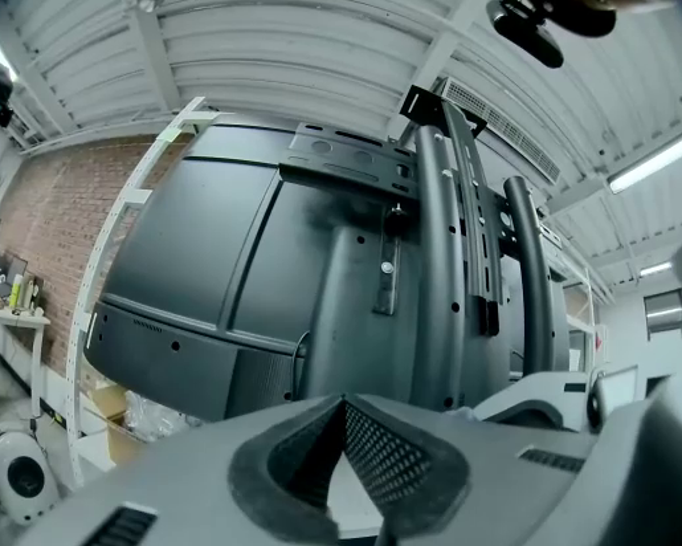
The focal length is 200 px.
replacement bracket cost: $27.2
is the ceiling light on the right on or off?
it's on
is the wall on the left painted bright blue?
no, it's brick
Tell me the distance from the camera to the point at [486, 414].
The depth is 10.9cm.
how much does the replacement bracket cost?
the replacement bracket costs $27.2.
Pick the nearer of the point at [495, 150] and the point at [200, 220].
The point at [200, 220] is nearer the lens.
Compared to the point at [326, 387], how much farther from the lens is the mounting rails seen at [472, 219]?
Just about 8.3cm.
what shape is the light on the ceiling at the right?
a long, thin strip
